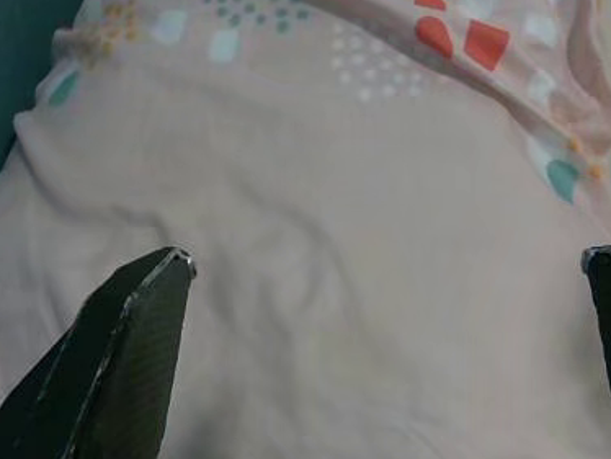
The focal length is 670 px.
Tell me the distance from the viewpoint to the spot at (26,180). 34.5 centimeters, roughly.
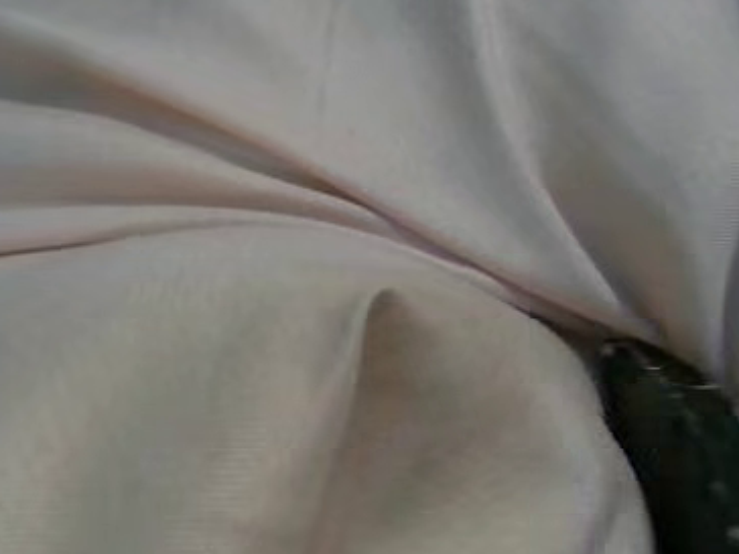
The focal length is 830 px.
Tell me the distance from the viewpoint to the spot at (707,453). 7.3 centimeters, roughly.
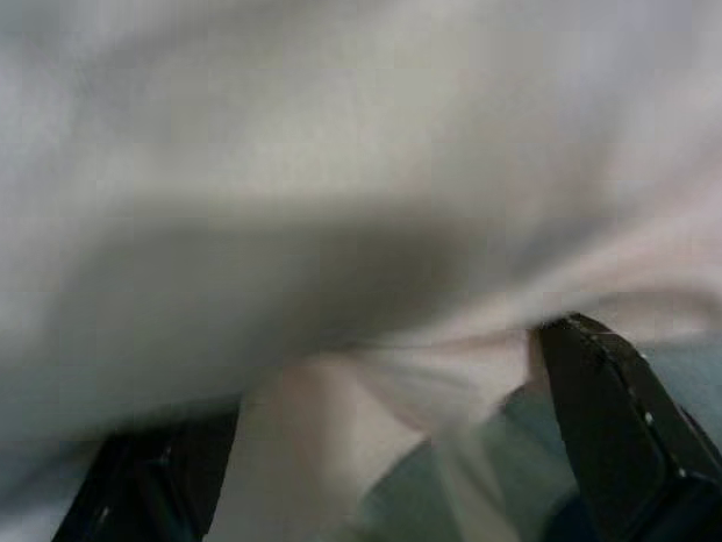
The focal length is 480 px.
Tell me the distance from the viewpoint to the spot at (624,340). 8.1 centimeters, roughly.
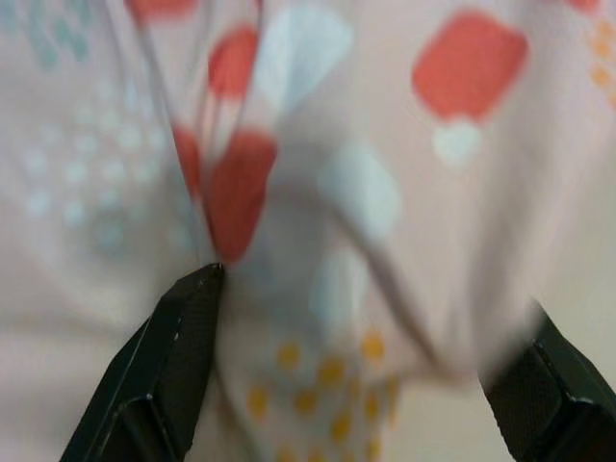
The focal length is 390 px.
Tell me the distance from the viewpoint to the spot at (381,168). 7.7 centimeters, roughly.
